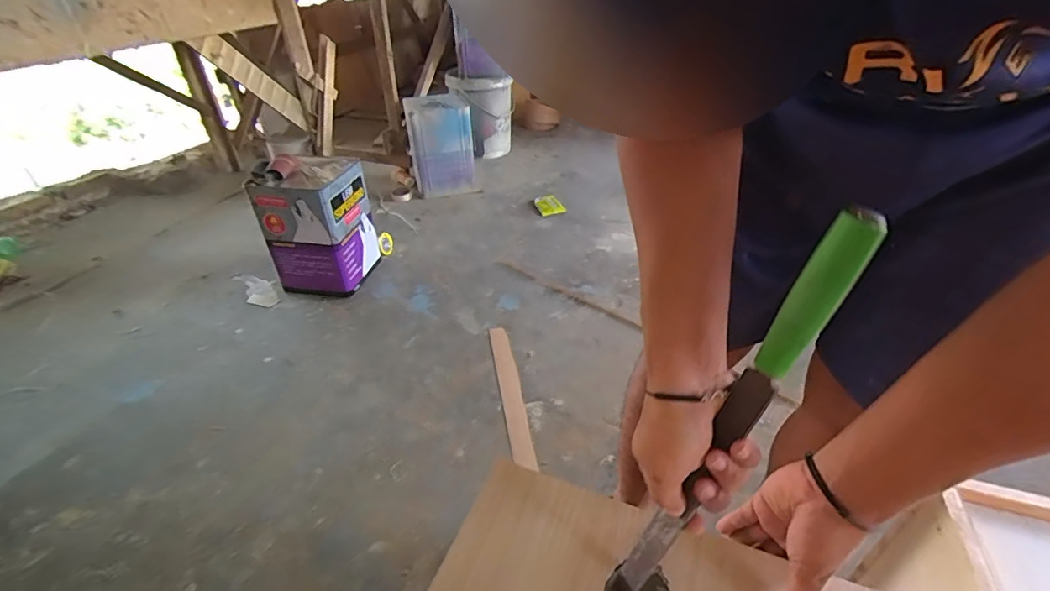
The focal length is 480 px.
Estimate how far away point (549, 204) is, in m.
1.900
